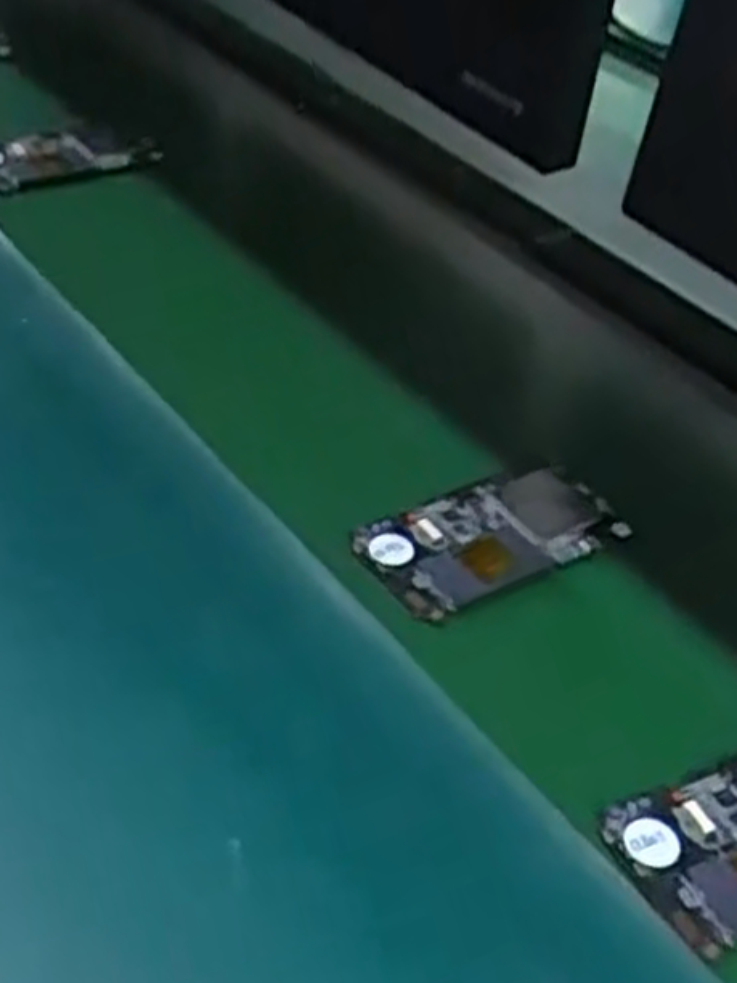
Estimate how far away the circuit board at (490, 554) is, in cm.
58.0
